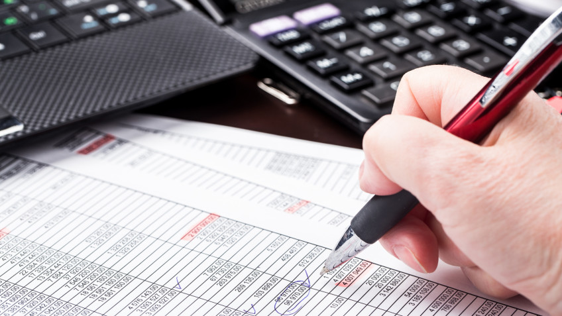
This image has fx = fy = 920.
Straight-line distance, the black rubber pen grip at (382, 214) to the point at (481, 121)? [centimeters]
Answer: That's roughly 4.6 centimeters.
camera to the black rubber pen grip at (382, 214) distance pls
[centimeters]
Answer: Depth: 29.7 centimeters.
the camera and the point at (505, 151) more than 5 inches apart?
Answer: yep
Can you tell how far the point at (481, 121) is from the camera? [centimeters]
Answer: Maybe 27.3 centimeters.
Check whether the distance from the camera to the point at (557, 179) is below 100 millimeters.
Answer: nope
